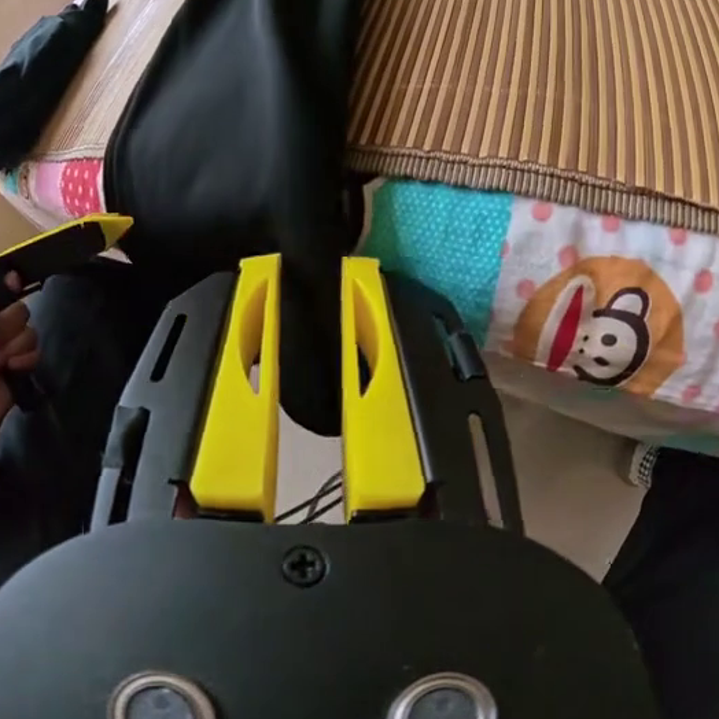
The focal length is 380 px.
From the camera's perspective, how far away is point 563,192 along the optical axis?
124mm

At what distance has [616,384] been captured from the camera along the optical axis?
0.144 meters

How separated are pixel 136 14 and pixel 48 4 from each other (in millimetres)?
987

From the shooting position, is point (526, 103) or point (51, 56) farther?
point (51, 56)

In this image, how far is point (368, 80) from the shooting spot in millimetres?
155

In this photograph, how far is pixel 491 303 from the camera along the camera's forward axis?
0.148m

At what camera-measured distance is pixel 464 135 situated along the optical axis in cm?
13.7

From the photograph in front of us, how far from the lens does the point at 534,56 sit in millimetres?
125

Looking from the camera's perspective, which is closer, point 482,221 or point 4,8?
point 482,221

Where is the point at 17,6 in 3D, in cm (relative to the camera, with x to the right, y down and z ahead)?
(-105.4, -103.4, 51.1)

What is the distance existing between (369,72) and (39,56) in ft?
1.838

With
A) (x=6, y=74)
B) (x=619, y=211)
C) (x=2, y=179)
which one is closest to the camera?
(x=619, y=211)

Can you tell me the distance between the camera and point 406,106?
0.481ft

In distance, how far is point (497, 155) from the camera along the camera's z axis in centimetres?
13.1

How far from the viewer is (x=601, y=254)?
0.126m

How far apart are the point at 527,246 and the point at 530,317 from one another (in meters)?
0.028

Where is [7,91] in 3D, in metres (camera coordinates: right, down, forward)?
(-0.488, -0.345, 0.291)

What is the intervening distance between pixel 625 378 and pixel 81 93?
61.0 centimetres

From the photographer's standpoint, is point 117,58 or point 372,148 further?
point 117,58

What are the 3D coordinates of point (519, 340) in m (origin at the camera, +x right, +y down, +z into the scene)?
(0.065, -0.005, 0.152)

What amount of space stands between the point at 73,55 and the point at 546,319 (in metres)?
0.694

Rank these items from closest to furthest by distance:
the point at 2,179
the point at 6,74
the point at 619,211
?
1. the point at 619,211
2. the point at 6,74
3. the point at 2,179

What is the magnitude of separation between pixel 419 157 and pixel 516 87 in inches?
2.12
